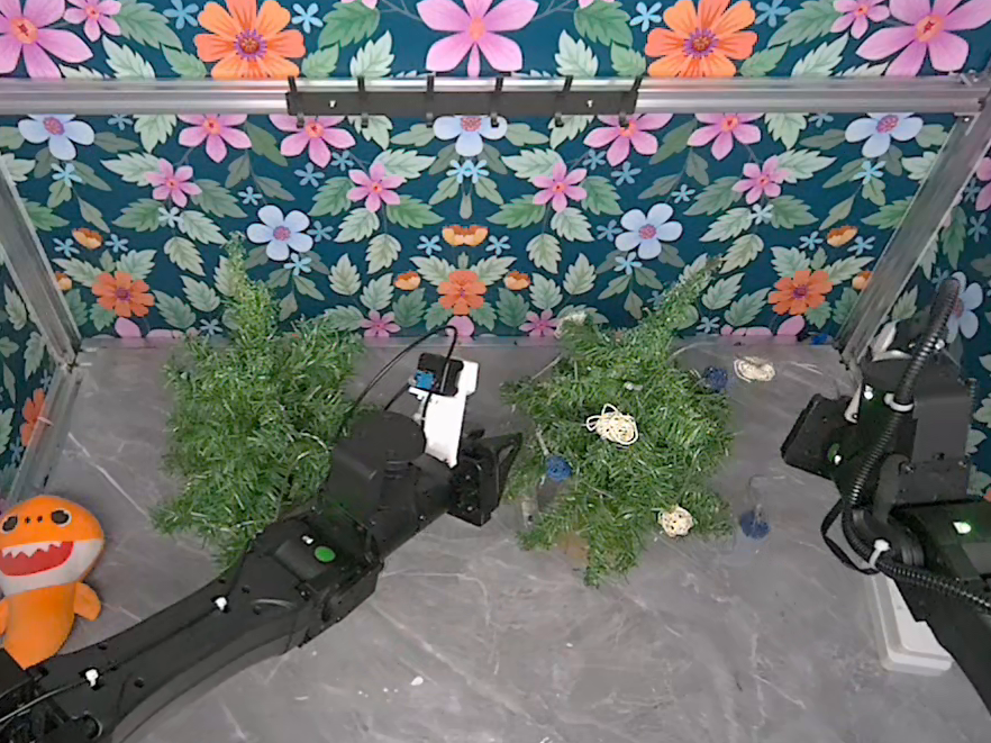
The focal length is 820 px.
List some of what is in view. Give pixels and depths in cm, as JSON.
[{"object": "black hook rail", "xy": [430, 103], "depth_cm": 92.9}]
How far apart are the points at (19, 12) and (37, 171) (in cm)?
20.4
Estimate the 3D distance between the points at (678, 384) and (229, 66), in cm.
61.5
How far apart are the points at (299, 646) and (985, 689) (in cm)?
43.9
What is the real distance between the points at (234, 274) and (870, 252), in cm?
89.2
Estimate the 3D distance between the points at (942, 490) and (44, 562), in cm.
84.8
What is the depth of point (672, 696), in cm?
89.7
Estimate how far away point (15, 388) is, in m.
1.141
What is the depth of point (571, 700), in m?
0.894
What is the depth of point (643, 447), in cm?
79.7
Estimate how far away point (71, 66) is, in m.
0.935
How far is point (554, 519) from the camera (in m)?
0.897
